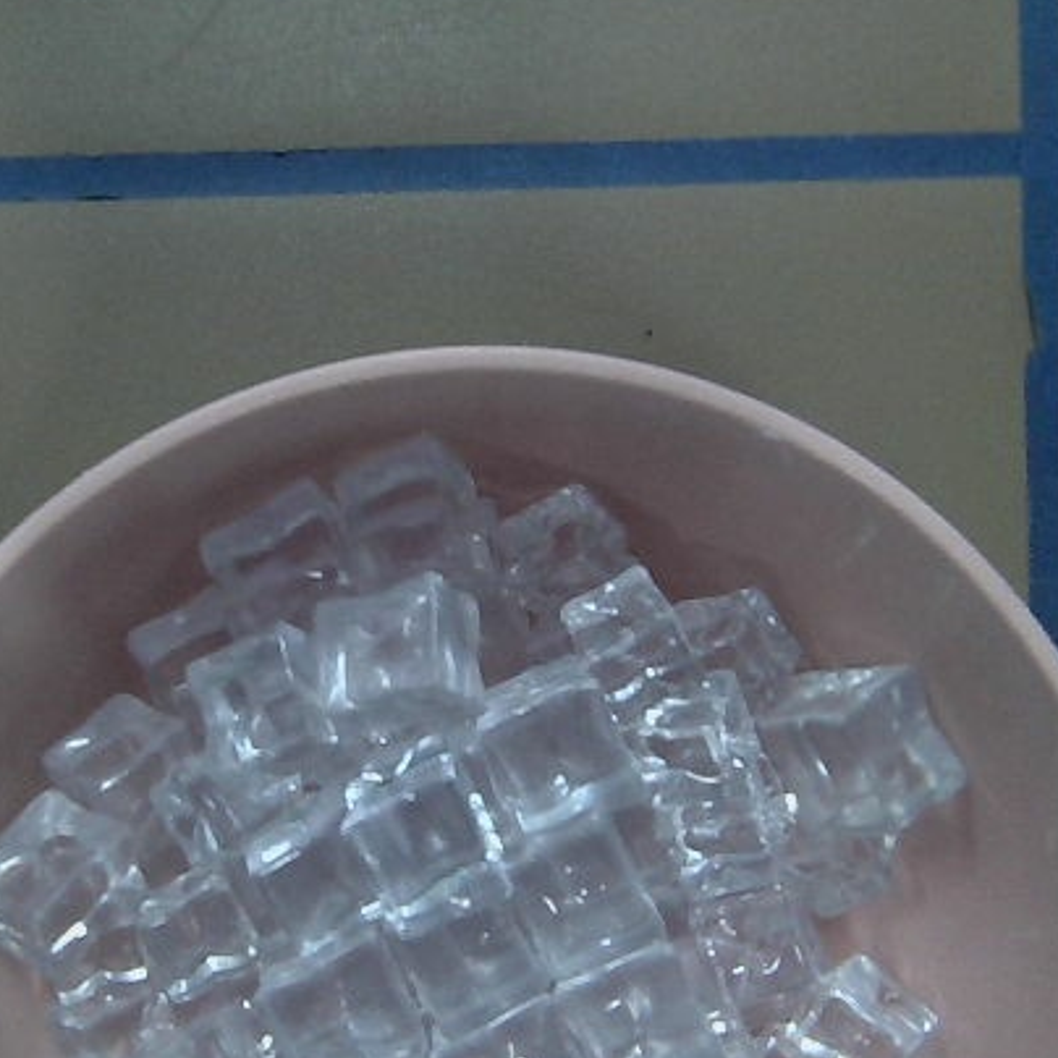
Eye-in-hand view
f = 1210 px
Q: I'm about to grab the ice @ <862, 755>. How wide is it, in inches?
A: About 1.1 in across.
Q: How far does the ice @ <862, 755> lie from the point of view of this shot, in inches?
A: Close to 8.2 in.
